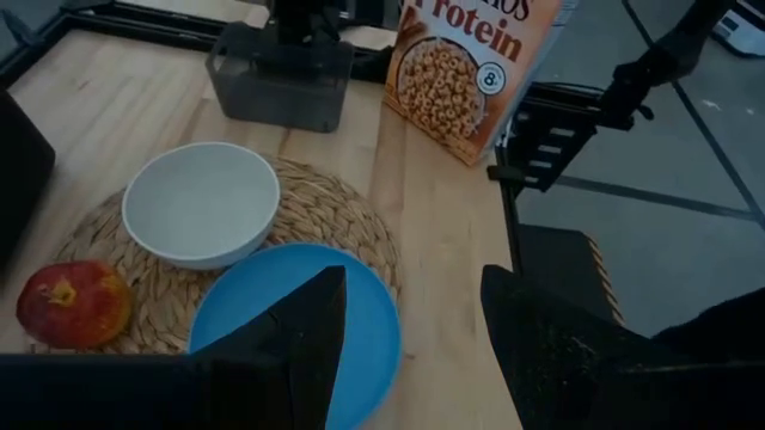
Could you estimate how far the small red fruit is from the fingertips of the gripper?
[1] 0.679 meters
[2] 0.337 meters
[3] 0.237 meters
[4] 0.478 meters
2

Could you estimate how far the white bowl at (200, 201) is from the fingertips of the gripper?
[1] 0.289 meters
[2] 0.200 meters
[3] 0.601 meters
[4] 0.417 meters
4

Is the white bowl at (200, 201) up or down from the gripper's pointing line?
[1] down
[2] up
1

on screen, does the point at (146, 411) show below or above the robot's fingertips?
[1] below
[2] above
1

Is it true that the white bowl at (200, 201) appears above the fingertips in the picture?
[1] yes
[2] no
1

